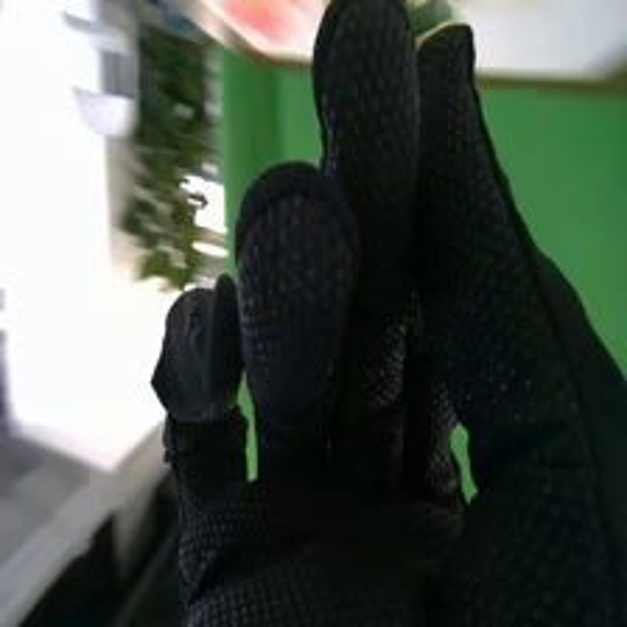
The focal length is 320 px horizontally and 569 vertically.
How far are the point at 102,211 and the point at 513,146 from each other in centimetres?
260.8

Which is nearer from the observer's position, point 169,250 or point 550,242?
point 550,242

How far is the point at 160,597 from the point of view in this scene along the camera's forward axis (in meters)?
2.635

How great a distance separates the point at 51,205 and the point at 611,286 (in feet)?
10.831

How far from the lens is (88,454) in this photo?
104.10 inches

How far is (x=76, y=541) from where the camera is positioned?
235.4cm

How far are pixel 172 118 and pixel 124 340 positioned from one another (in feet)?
3.586

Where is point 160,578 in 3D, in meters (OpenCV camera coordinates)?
(-1.361, 1.313, 2.743)

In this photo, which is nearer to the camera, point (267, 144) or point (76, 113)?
point (267, 144)

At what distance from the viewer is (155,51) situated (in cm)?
233.5

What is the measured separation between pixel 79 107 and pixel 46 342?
45.84 inches

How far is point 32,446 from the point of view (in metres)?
2.690

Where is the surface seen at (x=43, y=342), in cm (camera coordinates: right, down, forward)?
(-223.3, 14.6, 256.0)

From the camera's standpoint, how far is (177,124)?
247.3 centimetres

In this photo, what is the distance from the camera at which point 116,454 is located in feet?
8.563

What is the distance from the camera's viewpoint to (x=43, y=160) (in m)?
2.330

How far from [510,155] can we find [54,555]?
3.102 metres

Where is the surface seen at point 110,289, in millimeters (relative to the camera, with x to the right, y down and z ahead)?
(-1603, -94, 2442)

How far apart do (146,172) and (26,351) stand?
134.4cm

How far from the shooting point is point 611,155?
996mm

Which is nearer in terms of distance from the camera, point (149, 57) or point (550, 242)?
point (550, 242)
